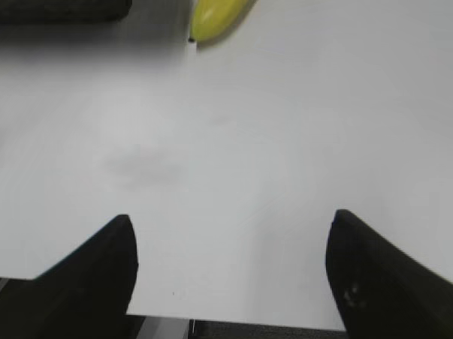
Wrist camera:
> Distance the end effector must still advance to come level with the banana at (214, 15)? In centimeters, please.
23.4 cm
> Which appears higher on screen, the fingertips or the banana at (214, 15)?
The banana at (214, 15)
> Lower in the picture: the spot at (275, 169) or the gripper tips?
The gripper tips
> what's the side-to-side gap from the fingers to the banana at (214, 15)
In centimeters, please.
Left by 1.2 cm
